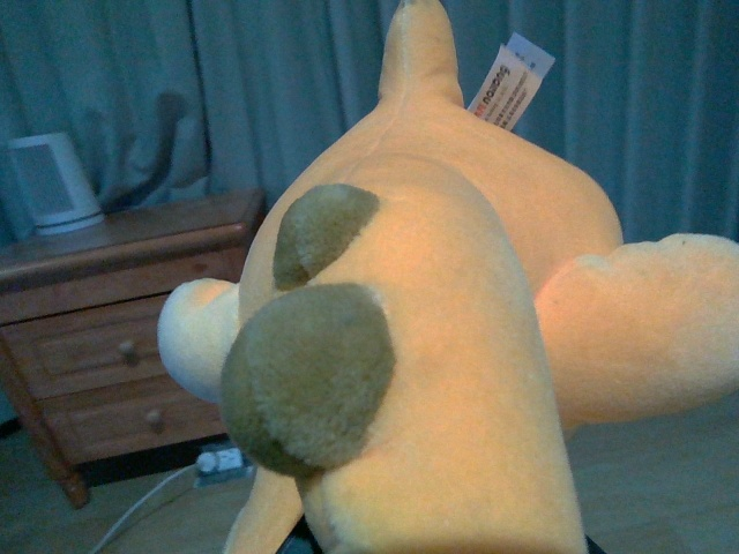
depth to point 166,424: 88 centimeters
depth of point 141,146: 98 centimeters
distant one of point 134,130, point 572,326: point 134,130
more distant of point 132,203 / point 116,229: point 132,203
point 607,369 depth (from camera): 10 centimeters
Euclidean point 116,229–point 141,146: 23 centimeters
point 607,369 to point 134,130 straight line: 109 centimeters
